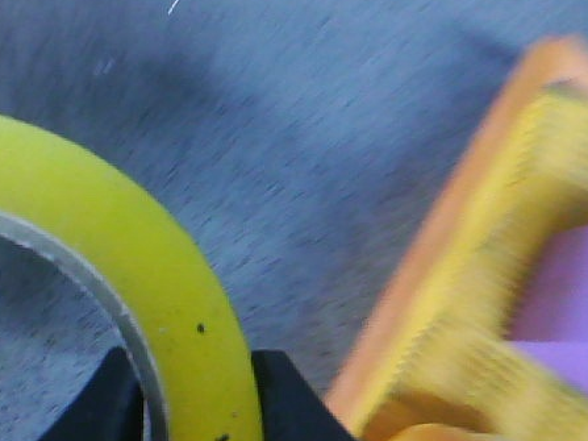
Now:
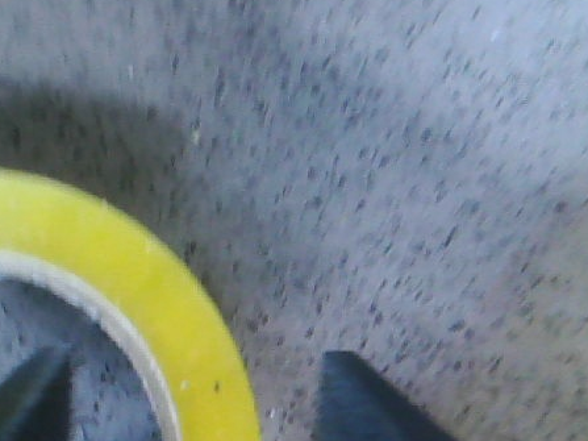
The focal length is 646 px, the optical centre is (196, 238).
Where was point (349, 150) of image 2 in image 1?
[186, 208]
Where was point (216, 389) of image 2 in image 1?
moved
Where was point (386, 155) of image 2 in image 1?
[207, 210]
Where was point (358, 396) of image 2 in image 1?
on the gripper
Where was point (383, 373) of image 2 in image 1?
on the gripper
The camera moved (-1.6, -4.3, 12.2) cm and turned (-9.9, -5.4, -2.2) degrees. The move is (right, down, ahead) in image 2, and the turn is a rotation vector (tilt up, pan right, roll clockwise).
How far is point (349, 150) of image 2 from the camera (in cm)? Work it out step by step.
Match in image 1: (186, 208)
Lens distortion: small
With the camera's turn undone = (186, 208) rotated by (9.9, 5.4, 2.2) degrees = (251, 95)
Disparity in x = 251 - 349 = -98 px
Pixels from centre = 251 - 196 = 55 px
Depth = (focal length * move right - pixels from centre * move ahead) / disparity = (646 * (-1.6) - 55 * 12.2) / (-98) = (-1033.6 - 671) / (-98) = -1704.6 / (-98) = 17.4 cm
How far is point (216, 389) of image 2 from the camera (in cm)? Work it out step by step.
Match in image 1: it moved, so can't triangulate
Depth by eye ~ 11.8 cm
